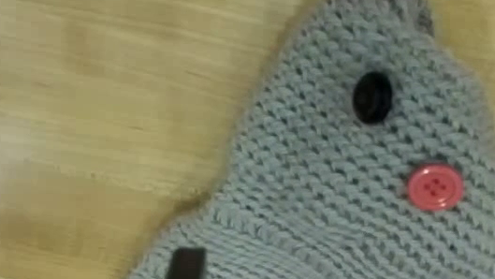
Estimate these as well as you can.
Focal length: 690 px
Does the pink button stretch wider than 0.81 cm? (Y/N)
Y

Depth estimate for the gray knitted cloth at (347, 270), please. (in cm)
About 29.2 cm from the camera.

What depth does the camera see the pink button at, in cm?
It's 24.0 cm away.

